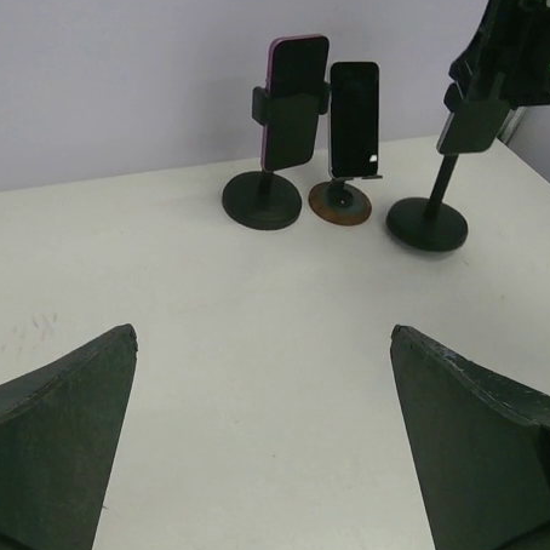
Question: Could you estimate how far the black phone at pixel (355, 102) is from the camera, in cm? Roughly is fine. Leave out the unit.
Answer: 61

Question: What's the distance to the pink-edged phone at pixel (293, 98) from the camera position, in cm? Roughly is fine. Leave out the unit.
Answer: 51

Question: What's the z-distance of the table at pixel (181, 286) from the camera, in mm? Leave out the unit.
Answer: 554

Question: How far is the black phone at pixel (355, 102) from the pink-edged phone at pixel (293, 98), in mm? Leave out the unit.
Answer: 135

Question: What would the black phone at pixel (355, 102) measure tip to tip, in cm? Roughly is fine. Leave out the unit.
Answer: 14

